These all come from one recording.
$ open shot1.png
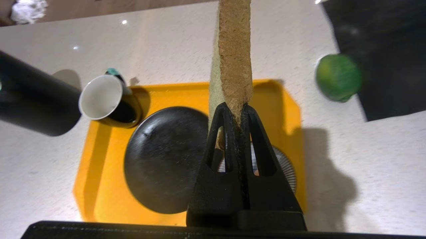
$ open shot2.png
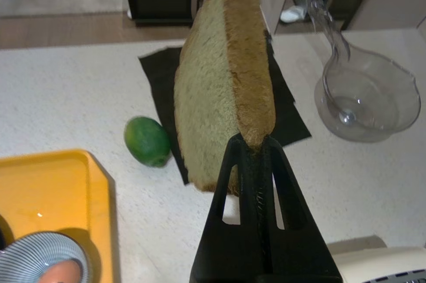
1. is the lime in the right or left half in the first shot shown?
Right.
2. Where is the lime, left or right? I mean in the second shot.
Left.
